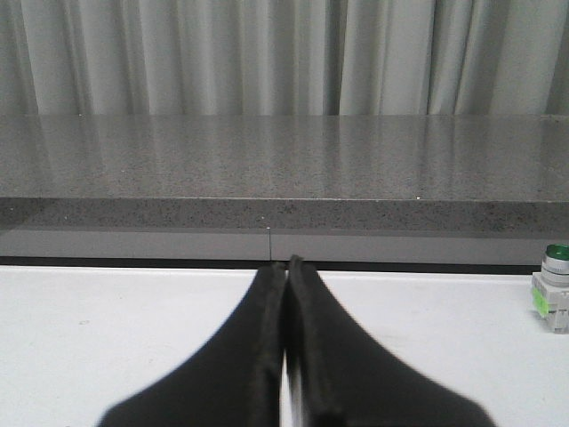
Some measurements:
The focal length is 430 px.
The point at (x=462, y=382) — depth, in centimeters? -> about 36.9 cm
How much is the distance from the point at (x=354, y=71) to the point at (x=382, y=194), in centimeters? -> about 60.9 cm
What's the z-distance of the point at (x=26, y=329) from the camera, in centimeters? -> about 45.2 cm
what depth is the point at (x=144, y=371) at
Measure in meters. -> about 0.391 m
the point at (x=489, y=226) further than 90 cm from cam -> nope
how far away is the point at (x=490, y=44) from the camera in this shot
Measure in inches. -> about 41.1 in
